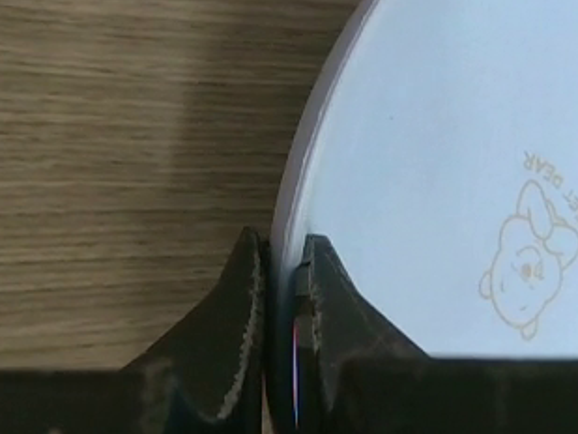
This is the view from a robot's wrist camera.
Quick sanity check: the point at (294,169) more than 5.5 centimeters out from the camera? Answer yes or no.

Yes.

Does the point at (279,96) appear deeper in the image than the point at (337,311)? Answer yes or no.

Yes.

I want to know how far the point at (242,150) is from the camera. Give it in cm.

Approximately 19.0 centimeters.

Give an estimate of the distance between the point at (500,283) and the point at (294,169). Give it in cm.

Approximately 8.5 centimeters.

